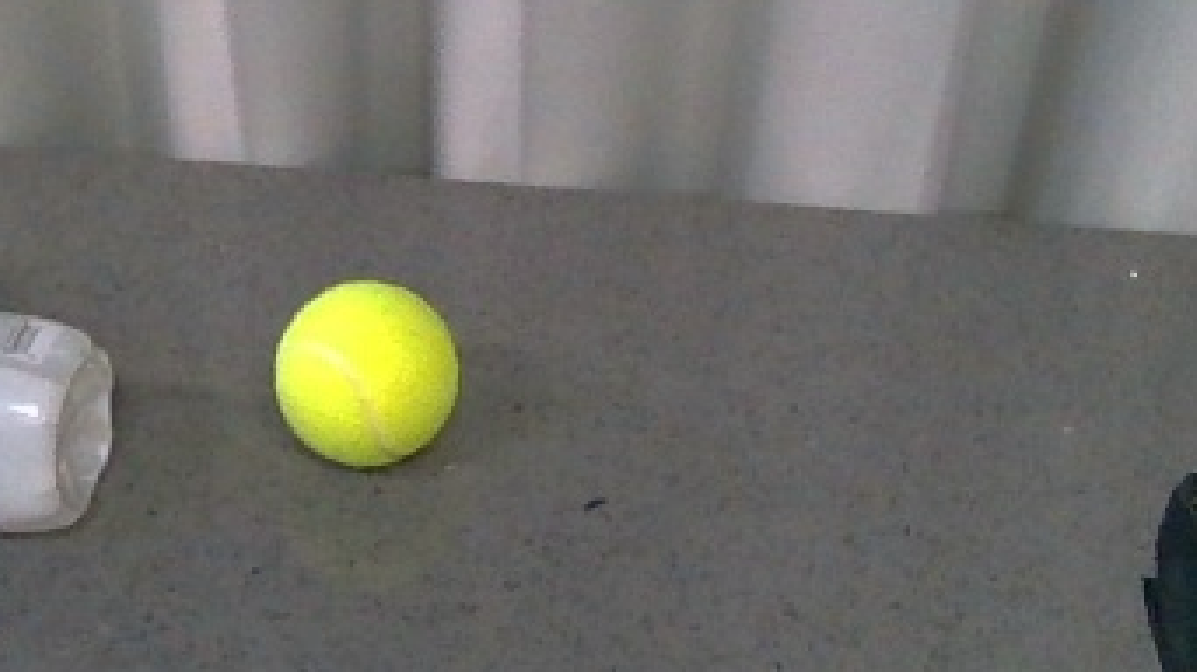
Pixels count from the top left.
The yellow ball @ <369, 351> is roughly 67 millimeters across.
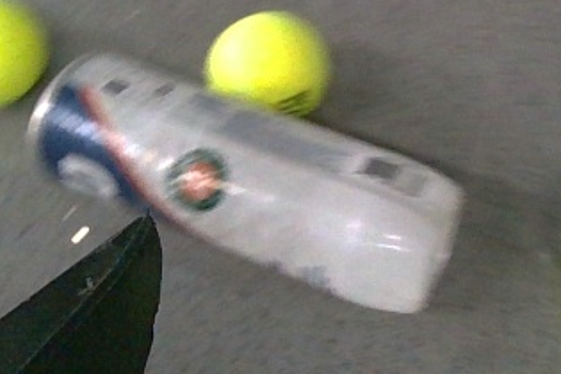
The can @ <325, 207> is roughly 72 millimeters across.
